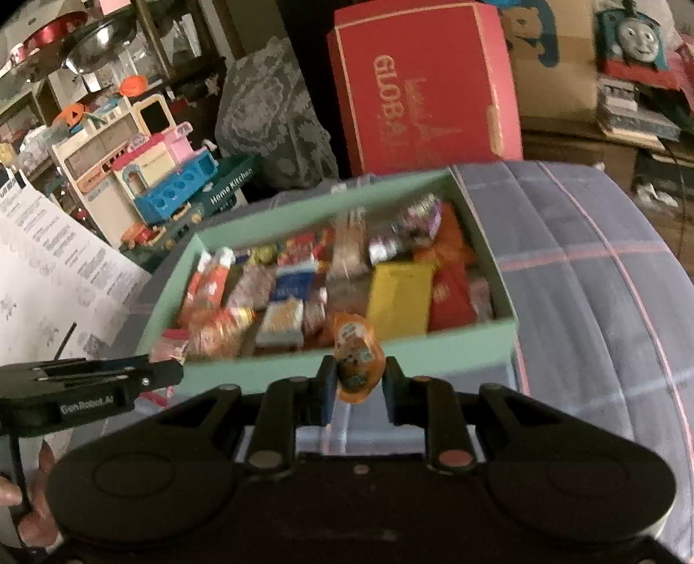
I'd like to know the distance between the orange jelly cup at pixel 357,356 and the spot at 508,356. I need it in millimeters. About 169 mm
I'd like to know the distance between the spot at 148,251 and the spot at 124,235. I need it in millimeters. About 206 mm
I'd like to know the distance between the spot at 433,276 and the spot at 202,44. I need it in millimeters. About 1382 mm
